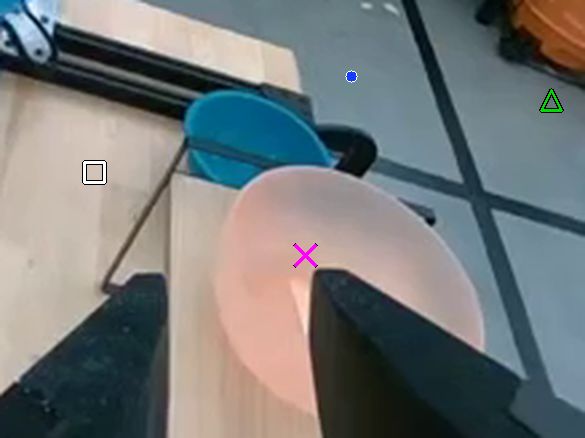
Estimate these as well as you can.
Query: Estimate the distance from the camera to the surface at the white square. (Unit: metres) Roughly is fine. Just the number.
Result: 0.8
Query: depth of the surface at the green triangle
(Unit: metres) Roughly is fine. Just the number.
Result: 3.3
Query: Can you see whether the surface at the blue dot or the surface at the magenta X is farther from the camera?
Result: surface at the blue dot
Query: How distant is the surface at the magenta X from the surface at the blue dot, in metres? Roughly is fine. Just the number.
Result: 2.3
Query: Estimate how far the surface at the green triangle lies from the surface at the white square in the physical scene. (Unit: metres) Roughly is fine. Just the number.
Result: 2.8
